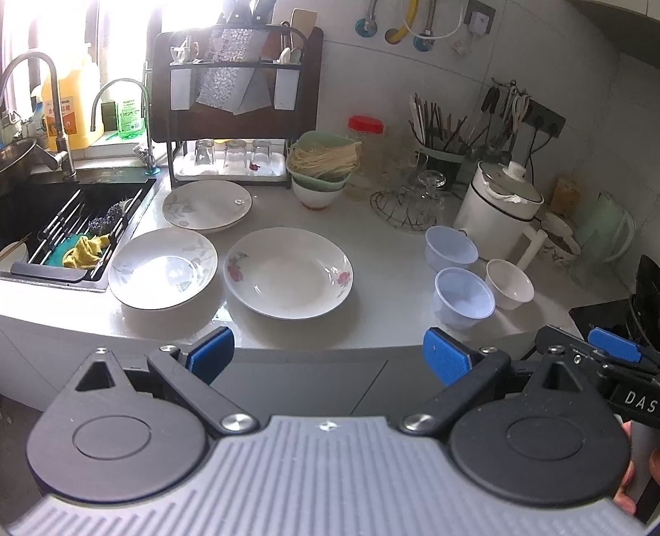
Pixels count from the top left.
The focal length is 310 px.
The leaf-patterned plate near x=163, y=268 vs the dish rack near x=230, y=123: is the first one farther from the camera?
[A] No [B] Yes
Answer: A
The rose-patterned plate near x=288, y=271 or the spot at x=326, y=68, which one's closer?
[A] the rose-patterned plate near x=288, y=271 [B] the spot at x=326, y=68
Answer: A
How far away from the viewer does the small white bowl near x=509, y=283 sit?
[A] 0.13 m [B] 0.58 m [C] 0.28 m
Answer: B
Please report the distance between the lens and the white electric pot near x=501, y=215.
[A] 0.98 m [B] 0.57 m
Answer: B
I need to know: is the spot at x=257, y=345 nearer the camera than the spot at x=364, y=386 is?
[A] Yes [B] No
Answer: A
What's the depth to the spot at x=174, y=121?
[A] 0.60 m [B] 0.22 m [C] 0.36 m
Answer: A
